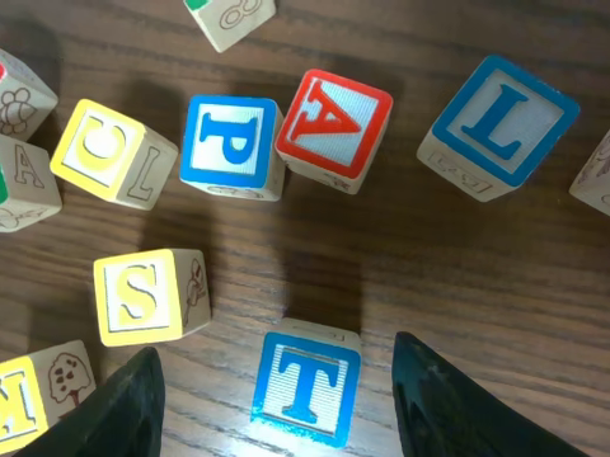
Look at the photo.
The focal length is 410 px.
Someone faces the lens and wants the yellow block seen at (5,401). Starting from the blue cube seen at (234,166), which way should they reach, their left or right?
right
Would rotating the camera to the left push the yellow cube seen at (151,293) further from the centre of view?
no
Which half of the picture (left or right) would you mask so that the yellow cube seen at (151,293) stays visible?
right
